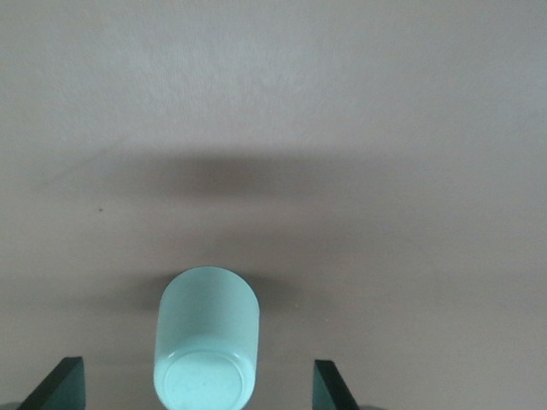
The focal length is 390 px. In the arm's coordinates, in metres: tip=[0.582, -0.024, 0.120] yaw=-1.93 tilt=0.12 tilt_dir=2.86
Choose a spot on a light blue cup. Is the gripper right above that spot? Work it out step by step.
Light blue cup: pixel (209, 309)
Where the gripper would land: (209, 282)
Error right in the picture ≈ 0.001 m
Error up in the picture ≈ -0.007 m
Picture right, in the arm's axes = (cos(yaw), sin(yaw)) = (cos(-1.93), sin(-1.93)) = (-0.352, -0.936)
Picture up, in the arm's axes = (-sin(yaw), cos(yaw)) = (0.936, -0.352)
Move = error right × picture right + error up × picture up = 0.001 × (-0.352, -0.936) + (-0.007) × (0.936, -0.352) = (-0.007, 0.002) m
New position = tip + move = (0.582, -0.024) + (-0.007, 0.002) = (0.575, -0.022) m
Distance to move = √((-0.007)² + 0.002²) = 0.007 m
Lined up (within 0.02 m)? 0.007 < 0.02, so yes
